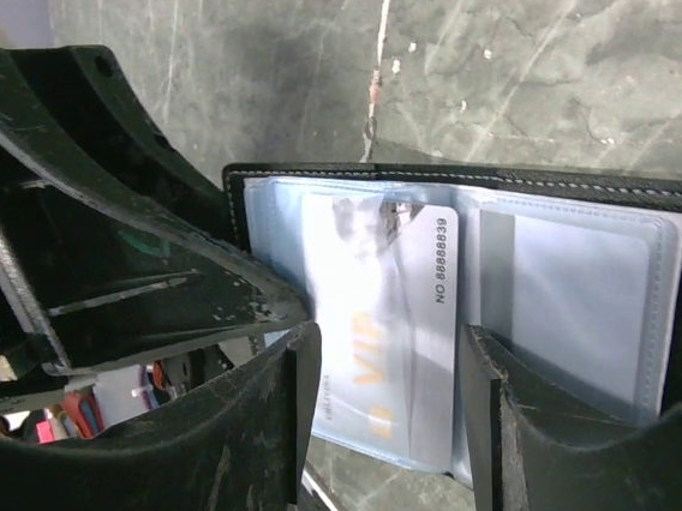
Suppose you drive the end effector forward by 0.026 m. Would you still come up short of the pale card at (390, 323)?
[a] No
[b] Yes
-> a
